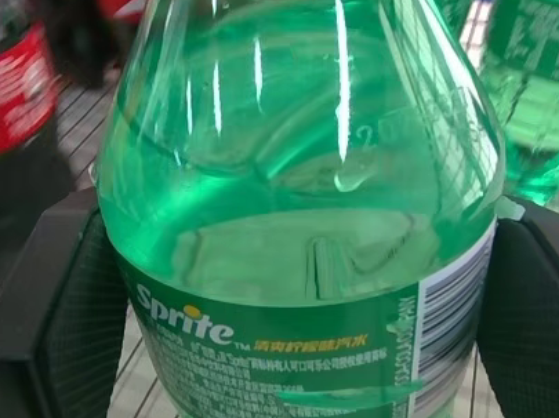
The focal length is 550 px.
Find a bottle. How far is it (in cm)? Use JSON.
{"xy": [323, 331], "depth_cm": 6.3}
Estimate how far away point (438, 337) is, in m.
0.070
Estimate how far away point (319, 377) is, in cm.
6.7
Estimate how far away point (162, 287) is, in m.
0.067
